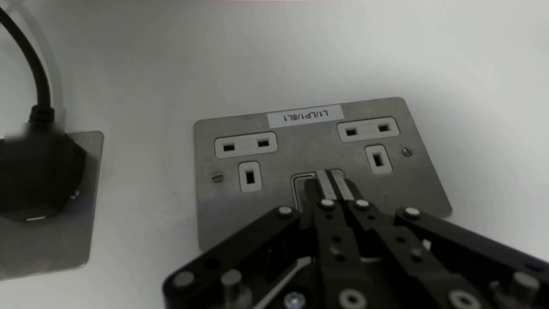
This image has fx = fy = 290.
How far away from the viewer does the socket at (309, 151) sit?

18.8 cm

How far away from the viewer does the label at (305, 116) sit?

20.0 cm

How far away from the viewer does the wall at (129, 77) sit?

21.5 cm

How far away from the viewer does the screw at (217, 177) sit?

18.0 cm

How far away from the viewer does the point at (547, 171) sit?

18.2 cm

How far away from the viewer does the point at (105, 269) sit?

15.7 cm

Find out if the point at (361, 41) is farther than 12 cm from the camera

Yes

What's the depth to the point at (197, 71)?

21.8 cm

